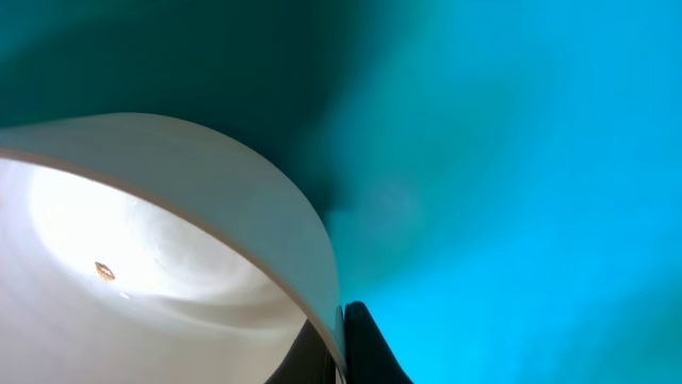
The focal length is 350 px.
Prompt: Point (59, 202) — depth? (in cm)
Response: 9.8

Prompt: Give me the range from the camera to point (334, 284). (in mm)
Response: 87

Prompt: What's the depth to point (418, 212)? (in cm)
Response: 11.2

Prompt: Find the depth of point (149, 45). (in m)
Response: 0.084

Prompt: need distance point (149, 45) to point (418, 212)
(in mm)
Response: 88

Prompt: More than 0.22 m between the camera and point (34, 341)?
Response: No

